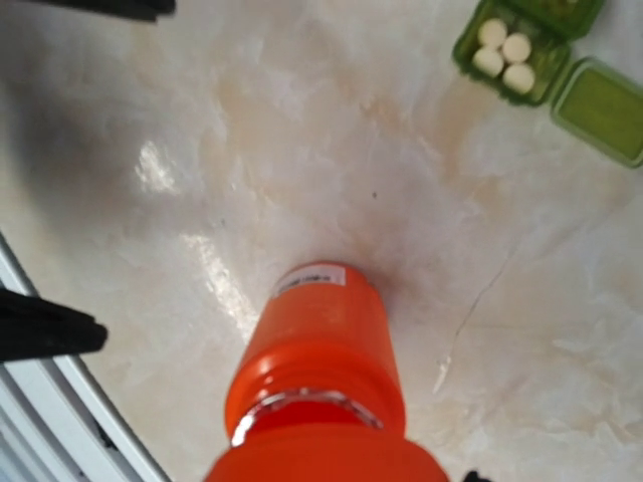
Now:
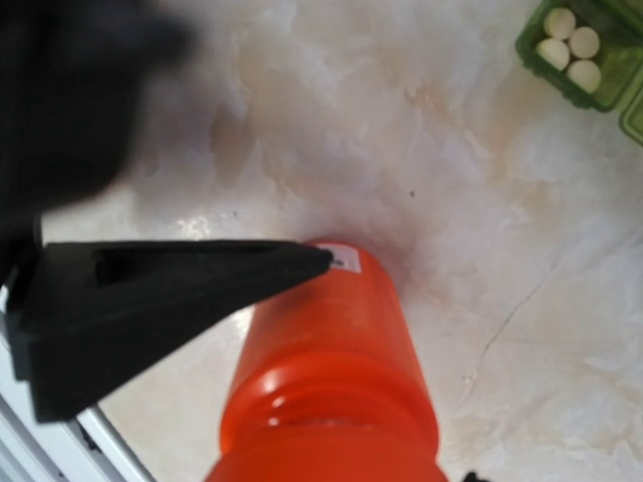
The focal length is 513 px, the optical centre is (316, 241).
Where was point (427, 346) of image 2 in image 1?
[401, 334]
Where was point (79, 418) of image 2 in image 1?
[96, 416]
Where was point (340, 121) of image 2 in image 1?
[306, 135]
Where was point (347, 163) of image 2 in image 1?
[315, 171]
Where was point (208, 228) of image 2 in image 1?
[201, 236]
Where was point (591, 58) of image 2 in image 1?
[524, 61]
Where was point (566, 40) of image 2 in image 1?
[499, 48]
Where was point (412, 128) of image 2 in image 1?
[369, 137]
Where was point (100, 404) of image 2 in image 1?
[114, 401]
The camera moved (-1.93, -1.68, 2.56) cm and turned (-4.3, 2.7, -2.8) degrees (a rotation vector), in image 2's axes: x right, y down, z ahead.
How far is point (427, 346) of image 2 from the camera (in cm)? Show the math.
Same point in image 1: (401, 334)
Lens distortion: small
With the camera's turn undone = (401, 334) rotated by (4.3, -2.7, 2.8) degrees = (372, 298)
Parallax in x = 372 - 427 = -55 px
Pixels from centre = 372 - 316 = 56 px
Depth = (focal length · move right - pixels from centre · move ahead) / parallax = (513 · (-1.93) - 56 · 2.56) / (-55) = (-990.09 - 143.36) / (-55) = -1133.45 / (-55) = 20.6 cm
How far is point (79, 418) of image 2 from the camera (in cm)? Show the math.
Same point in image 1: (96, 416)
Lens distortion: too large to triangulate
Depth by eye ≈ 21.4 cm
